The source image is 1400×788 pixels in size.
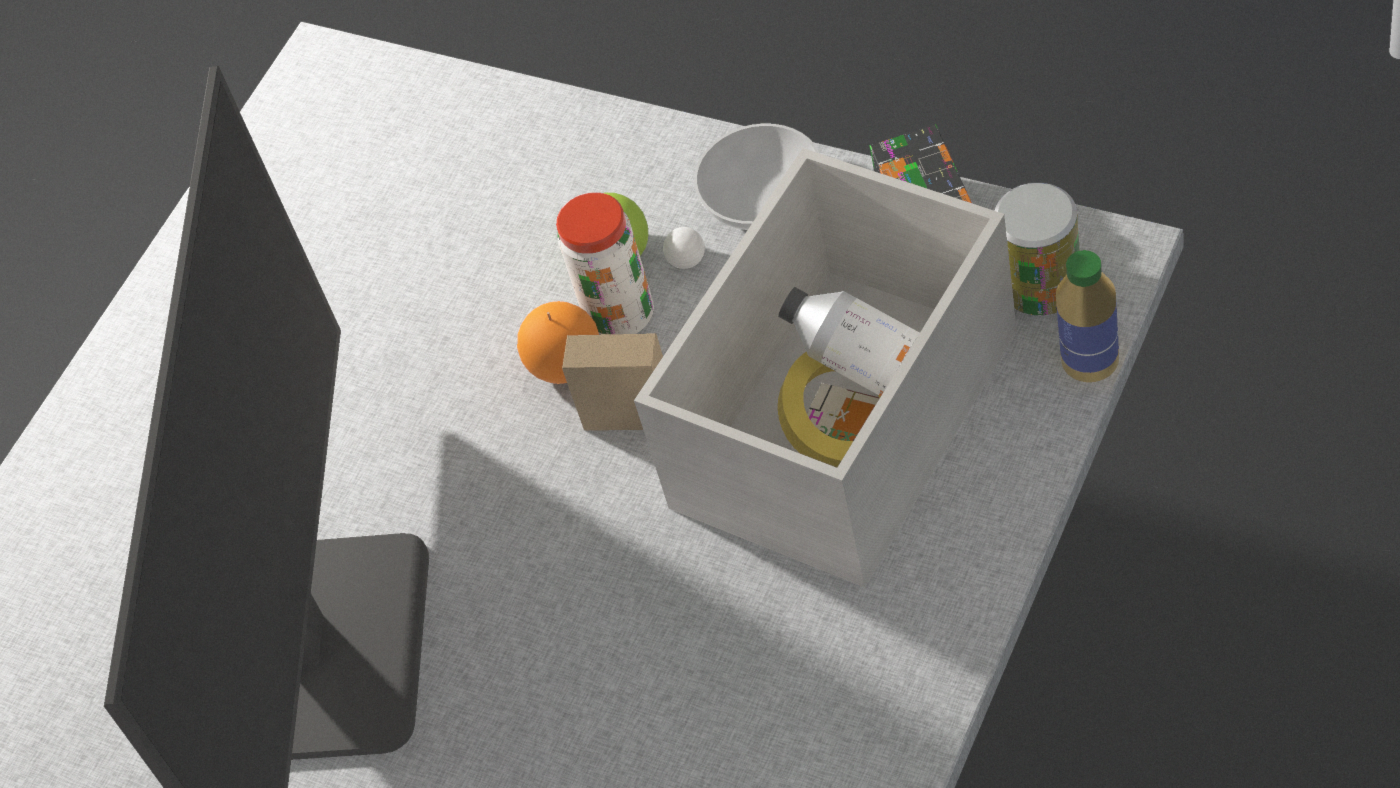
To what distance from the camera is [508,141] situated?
8.501 ft

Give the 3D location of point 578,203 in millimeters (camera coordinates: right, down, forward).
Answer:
(-111, -173, 2333)

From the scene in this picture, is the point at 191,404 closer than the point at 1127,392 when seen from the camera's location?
Yes

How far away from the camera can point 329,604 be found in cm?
229.0

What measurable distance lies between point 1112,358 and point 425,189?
724 millimetres

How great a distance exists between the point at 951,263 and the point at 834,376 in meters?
0.152

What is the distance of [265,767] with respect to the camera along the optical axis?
205.7cm

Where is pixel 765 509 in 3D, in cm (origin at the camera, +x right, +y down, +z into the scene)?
(5.6, 9.9, 220.1)

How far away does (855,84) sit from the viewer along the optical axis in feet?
11.362

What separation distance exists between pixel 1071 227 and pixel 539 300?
1.716ft

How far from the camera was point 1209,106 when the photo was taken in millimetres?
3340

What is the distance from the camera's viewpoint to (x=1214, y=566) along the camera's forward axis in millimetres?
2946

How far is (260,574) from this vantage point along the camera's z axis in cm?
208.6

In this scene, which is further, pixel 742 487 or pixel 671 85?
pixel 671 85

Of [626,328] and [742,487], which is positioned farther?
[626,328]

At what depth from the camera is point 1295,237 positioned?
3196mm

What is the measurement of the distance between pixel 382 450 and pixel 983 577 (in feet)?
1.904
